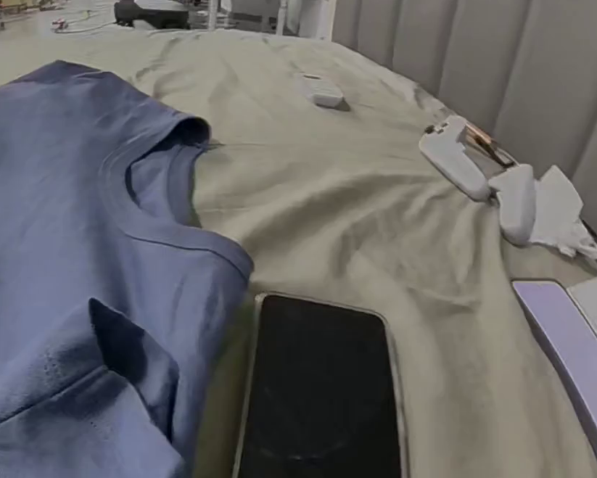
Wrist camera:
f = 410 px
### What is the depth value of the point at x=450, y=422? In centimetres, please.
18.4 centimetres

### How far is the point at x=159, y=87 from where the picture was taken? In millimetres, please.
487 millimetres

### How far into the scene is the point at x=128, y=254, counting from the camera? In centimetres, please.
20.4 centimetres

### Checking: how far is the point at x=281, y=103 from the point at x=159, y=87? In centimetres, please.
15.2 centimetres

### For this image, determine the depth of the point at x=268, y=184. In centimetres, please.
32.0 centimetres

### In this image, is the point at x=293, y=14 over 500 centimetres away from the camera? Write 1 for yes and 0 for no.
0

